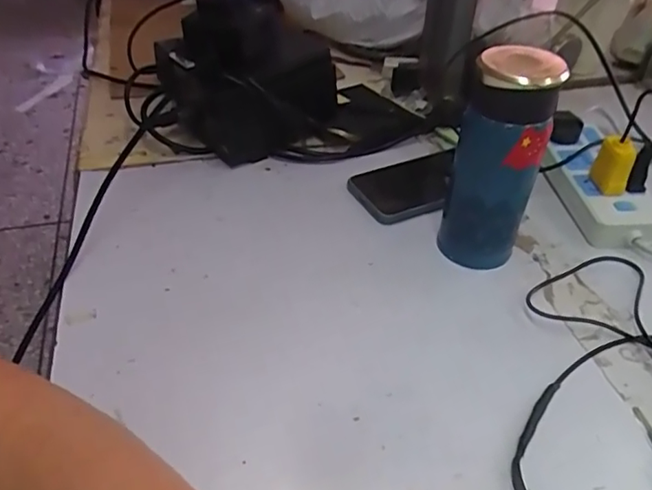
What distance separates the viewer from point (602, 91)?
0.77 metres

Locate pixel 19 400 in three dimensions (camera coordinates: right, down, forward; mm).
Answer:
(-150, 76, 265)

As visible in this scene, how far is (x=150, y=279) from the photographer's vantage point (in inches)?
16.70

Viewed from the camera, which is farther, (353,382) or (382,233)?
(382,233)

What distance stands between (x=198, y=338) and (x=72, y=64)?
8.242 ft

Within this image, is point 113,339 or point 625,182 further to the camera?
point 625,182

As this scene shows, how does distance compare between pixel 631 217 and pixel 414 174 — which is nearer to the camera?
pixel 631 217

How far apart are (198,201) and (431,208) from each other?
0.709ft

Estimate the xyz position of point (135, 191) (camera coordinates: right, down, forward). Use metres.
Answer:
(-0.182, -0.051, 0.518)

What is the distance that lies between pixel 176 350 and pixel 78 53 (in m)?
2.56

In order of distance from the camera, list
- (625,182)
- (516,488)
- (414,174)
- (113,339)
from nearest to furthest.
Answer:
(516,488) < (113,339) < (625,182) < (414,174)

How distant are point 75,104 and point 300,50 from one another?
2141mm

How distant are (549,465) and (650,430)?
0.255 ft

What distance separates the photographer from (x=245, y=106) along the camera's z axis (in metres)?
0.54

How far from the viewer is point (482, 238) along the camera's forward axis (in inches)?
16.88

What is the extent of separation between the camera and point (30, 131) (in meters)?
2.07

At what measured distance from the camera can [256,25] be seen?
0.56 metres

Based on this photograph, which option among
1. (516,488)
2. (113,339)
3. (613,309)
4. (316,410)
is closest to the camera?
(516,488)

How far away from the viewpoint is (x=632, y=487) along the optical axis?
321mm

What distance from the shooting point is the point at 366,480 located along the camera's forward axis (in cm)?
31.9

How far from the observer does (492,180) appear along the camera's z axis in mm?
398

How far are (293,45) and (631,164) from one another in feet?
1.17

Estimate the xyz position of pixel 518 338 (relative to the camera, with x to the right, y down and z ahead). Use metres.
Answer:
(0.141, 0.069, 0.399)
